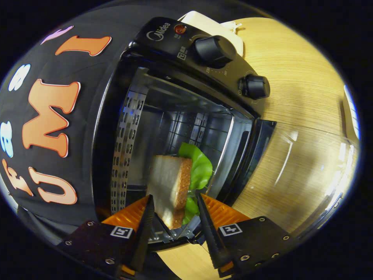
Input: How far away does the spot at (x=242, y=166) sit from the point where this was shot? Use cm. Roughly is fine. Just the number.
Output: 15
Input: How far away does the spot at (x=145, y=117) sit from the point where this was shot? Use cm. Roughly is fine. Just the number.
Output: 30
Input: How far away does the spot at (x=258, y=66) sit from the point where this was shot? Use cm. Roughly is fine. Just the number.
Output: 18
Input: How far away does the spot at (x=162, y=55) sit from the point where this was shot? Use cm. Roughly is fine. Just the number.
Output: 6
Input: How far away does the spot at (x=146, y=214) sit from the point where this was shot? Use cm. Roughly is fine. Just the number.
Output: 9
